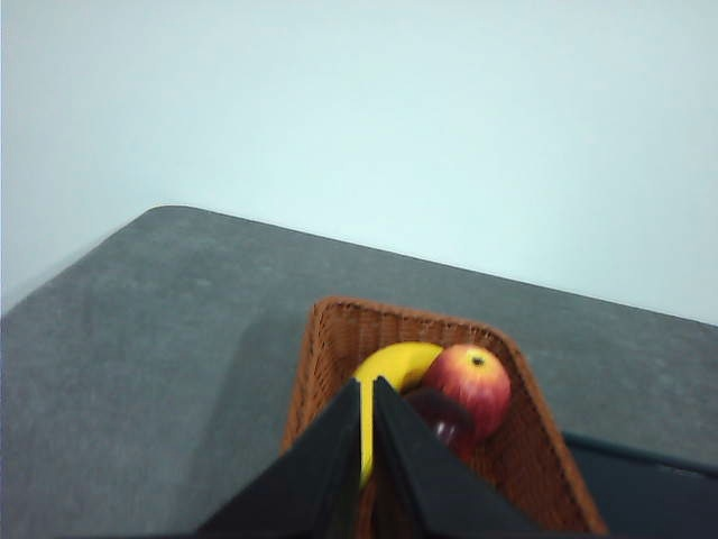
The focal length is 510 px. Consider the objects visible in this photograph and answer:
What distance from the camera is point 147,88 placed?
27.13 inches

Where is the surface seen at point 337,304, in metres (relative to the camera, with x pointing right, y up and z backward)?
(-0.028, -0.032, -0.469)

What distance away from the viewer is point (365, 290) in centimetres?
65.3

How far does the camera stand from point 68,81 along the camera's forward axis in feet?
2.253

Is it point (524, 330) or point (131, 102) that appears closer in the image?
point (524, 330)

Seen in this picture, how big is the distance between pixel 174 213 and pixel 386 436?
0.704 metres

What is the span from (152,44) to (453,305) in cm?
52.1

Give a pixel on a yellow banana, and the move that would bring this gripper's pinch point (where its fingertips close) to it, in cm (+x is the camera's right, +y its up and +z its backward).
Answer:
(394, 364), offset (2.1, -4.9, -29.8)

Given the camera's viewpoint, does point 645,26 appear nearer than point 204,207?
Yes

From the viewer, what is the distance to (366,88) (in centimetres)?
68.4

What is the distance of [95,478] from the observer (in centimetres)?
32.3

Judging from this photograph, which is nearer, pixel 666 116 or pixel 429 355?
pixel 429 355

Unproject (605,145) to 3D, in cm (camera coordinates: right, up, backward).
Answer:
(33.0, 17.3, -71.2)

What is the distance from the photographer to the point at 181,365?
17.33 inches

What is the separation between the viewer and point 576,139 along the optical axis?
0.709m

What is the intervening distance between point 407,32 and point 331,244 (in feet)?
1.005

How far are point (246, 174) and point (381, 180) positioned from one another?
0.647ft

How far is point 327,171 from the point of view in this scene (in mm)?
736
